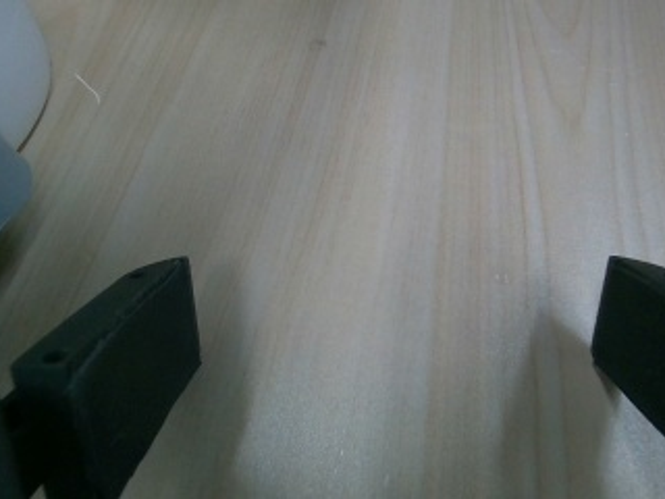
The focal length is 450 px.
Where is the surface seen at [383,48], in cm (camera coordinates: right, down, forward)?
(1.7, -6.5, 14.6)

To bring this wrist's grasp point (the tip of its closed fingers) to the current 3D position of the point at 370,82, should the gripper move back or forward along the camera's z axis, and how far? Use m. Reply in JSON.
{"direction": "forward", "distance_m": 0.026}

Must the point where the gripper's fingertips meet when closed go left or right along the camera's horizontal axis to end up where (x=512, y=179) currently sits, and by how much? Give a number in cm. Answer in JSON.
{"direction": "right", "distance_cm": 3.5}

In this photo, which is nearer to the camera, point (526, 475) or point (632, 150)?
point (526, 475)

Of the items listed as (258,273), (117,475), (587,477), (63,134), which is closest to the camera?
(117,475)

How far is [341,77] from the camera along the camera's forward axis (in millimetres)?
140

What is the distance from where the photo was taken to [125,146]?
129mm

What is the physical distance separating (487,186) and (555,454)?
6.7cm

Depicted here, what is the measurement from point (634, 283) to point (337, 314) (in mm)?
59

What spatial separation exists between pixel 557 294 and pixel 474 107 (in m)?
0.062

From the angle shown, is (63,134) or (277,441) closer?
(277,441)

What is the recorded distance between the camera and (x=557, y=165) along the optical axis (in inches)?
4.84

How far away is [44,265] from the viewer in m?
0.113

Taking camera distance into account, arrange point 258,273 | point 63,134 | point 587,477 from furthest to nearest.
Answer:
point 63,134 → point 258,273 → point 587,477

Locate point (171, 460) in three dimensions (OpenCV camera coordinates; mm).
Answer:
(-32, 42, 91)

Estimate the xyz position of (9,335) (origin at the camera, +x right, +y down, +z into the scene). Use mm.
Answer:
(-73, 20, 104)

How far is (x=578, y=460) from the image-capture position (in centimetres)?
8.8

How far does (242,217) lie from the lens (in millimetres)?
118

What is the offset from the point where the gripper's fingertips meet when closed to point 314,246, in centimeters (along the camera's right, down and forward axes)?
(-1.9, -0.8, 0.0)

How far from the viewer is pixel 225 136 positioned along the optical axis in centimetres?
13.1

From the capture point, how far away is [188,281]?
85 mm

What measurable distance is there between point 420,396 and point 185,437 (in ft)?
0.162

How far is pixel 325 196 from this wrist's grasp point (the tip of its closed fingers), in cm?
2.8

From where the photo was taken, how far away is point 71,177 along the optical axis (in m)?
0.125

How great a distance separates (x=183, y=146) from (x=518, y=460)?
0.114 metres

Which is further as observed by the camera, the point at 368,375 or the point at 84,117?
the point at 84,117
